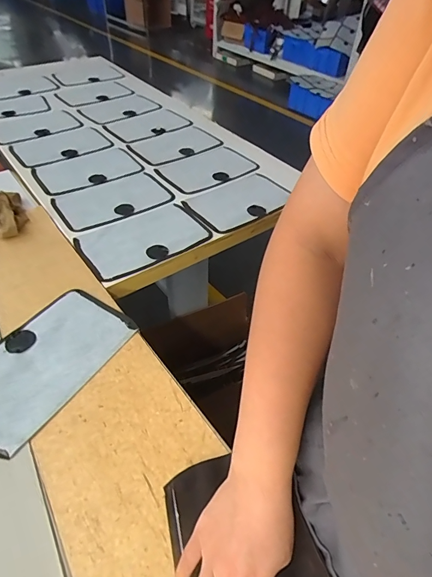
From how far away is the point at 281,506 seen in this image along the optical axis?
0.292 metres

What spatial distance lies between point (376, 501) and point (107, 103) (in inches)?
47.10

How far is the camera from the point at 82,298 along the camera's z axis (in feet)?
1.835

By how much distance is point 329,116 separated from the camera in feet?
0.822

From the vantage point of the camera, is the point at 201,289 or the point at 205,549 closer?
the point at 205,549

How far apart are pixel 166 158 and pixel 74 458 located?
0.669 metres

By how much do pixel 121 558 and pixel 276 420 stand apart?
0.207 m

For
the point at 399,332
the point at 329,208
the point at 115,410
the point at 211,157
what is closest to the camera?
the point at 399,332

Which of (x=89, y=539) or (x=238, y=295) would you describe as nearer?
(x=89, y=539)

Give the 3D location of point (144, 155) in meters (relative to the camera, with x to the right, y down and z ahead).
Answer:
(-0.169, -0.317, 0.880)

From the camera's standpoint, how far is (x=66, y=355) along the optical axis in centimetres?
49.3

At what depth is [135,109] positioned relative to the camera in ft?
3.515

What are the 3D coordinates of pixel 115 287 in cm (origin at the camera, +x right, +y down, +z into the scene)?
(-16.0, -0.2, 59.6)

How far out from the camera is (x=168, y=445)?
16.59 inches

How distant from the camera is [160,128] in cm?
98.7

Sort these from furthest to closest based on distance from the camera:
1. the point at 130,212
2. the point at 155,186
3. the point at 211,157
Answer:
the point at 211,157 → the point at 155,186 → the point at 130,212

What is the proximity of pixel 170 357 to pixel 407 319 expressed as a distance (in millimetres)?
1032

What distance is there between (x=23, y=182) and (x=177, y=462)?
669 mm

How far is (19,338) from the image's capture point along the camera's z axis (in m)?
0.510

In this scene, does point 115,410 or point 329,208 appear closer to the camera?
point 329,208

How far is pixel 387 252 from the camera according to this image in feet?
0.522

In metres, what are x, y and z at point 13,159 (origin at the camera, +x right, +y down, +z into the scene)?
(-0.459, -0.293, 0.846)

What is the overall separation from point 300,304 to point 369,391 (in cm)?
13.1
